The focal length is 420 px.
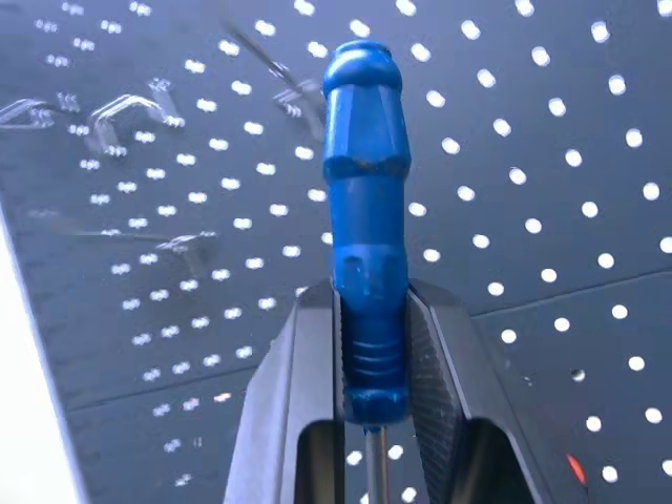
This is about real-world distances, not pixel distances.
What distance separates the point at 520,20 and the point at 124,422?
29.5cm

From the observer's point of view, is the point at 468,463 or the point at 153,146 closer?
the point at 468,463

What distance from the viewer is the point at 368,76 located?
3.46 inches

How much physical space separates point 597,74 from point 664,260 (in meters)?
0.091

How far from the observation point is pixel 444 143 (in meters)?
0.199

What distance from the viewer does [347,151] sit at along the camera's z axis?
0.088m

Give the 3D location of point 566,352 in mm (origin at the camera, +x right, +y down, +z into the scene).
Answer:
(107, 46, 190)

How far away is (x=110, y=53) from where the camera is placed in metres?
0.227

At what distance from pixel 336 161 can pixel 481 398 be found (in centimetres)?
5.5

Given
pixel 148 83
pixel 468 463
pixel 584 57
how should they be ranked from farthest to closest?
pixel 148 83 → pixel 584 57 → pixel 468 463

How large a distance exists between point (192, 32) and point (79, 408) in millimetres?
222

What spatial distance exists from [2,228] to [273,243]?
0.160m

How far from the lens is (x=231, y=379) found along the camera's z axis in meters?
0.226

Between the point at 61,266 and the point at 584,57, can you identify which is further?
the point at 61,266

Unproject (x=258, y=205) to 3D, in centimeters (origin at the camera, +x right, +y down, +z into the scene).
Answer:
(-4.1, -2.6, 22.1)

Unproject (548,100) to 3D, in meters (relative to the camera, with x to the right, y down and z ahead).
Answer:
(0.098, -0.071, 0.190)

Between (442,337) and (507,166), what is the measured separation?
0.488 feet

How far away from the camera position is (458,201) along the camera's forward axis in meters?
0.198

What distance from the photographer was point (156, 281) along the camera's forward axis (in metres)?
0.230

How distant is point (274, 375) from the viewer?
66mm

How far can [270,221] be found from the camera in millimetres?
221

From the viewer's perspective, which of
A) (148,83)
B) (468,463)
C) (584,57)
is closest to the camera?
(468,463)

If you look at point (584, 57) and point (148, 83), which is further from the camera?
point (148, 83)
